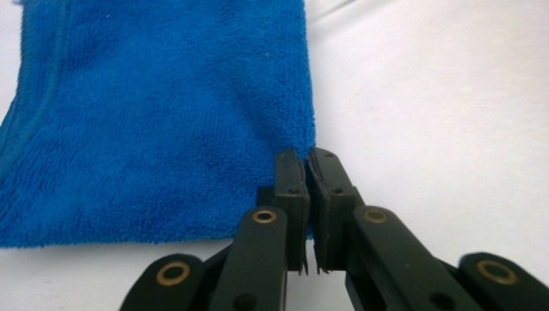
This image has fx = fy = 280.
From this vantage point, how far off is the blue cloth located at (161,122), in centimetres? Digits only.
14.6
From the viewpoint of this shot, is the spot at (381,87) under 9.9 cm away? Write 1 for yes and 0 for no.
0
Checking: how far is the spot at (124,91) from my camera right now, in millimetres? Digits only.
158
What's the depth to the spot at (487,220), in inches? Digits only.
5.2
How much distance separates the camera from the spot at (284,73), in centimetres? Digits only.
14.7
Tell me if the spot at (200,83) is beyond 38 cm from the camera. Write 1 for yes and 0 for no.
0
